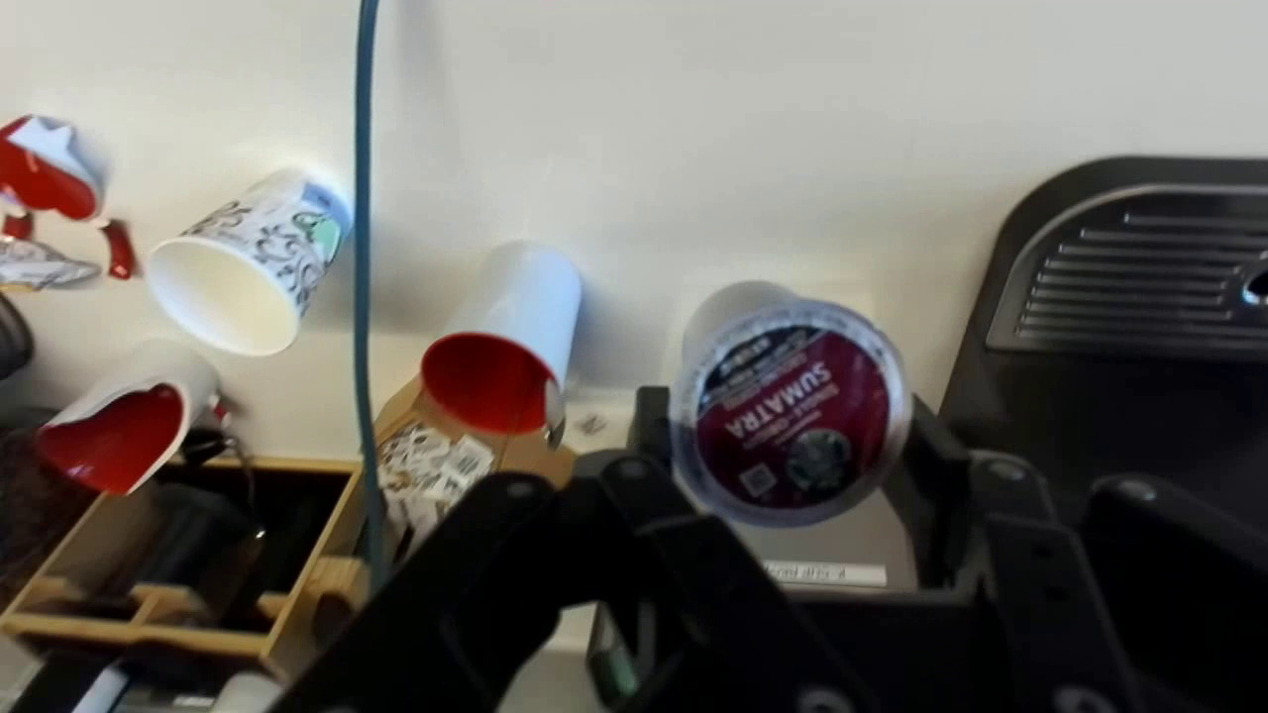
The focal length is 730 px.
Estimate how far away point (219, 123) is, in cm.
47.9
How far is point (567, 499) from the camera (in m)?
0.124
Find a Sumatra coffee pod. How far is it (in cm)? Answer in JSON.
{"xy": [790, 399], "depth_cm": 15.5}
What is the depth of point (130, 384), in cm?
59.7
